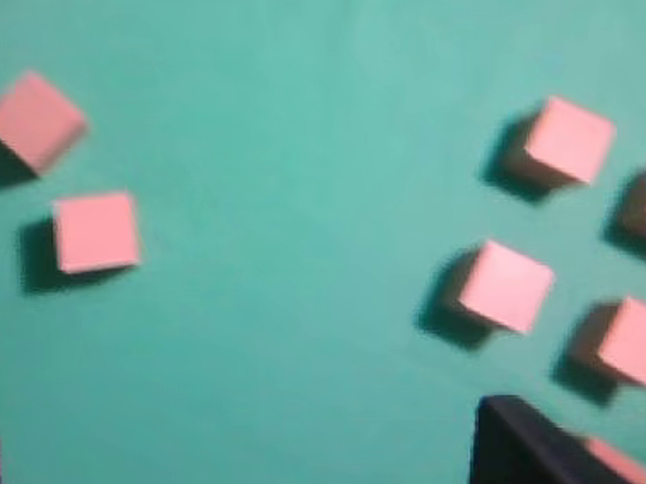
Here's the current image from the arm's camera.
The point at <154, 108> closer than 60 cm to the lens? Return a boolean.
true
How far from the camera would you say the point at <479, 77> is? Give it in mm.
402 mm
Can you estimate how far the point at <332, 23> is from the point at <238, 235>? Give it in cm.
11.0 cm
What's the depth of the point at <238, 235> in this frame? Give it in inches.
14.7 in
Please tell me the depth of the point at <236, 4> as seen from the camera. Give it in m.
0.384 m
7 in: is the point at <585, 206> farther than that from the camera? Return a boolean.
true
